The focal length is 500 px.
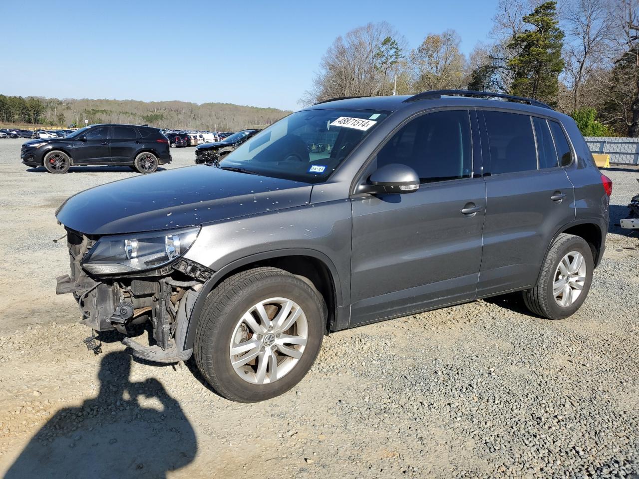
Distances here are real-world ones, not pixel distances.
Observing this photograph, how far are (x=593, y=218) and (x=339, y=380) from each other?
9.50ft

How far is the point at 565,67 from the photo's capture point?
4800 cm

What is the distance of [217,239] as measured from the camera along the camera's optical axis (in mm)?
2830

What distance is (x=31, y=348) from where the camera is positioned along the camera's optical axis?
148 inches

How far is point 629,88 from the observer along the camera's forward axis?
123ft

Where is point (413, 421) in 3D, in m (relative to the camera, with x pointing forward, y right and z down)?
(3.04, 0.56, 1.10)

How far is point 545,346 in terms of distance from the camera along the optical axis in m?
4.16

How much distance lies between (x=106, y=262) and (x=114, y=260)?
0.05 metres

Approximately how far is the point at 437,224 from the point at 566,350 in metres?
1.60

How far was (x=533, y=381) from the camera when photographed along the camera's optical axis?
357cm

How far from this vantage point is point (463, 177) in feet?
12.6

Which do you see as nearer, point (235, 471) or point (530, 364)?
point (235, 471)

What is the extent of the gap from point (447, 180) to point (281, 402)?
1.98 metres

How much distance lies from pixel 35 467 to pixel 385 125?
2.88m

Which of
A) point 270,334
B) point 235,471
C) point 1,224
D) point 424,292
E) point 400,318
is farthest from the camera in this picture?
point 1,224

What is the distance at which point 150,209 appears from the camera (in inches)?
117

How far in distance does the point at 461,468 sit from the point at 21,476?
86.3 inches

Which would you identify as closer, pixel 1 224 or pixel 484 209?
pixel 484 209

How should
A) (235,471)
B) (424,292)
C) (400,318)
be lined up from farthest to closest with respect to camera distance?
1. (400,318)
2. (424,292)
3. (235,471)

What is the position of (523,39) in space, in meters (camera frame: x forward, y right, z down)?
(49.66, 20.06, -19.67)

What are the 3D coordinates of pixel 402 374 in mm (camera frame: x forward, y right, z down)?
(3584, 587, 962)

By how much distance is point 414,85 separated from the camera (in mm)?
61906
